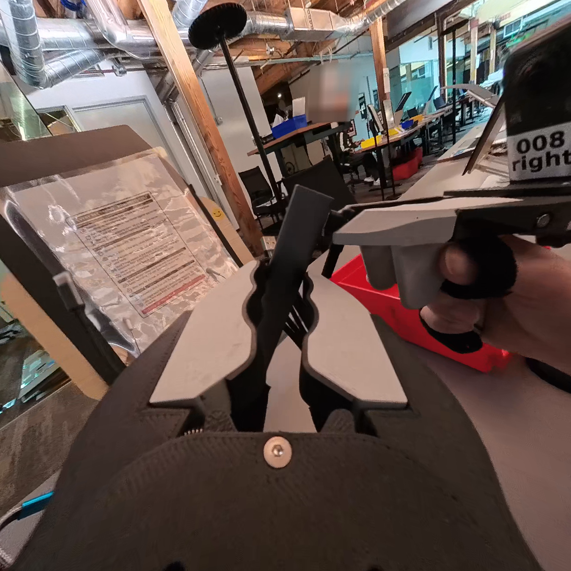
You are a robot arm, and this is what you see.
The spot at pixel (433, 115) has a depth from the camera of 430.7 cm.
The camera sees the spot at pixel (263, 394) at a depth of 36.9 cm.
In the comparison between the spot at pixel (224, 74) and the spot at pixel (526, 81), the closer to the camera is the spot at pixel (526, 81).
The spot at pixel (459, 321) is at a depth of 16.2 cm.
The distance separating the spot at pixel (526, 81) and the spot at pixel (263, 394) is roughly 40.7 cm.
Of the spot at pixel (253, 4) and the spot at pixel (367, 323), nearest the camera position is the spot at pixel (367, 323).
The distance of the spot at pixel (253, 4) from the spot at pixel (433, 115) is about 336.6 cm.
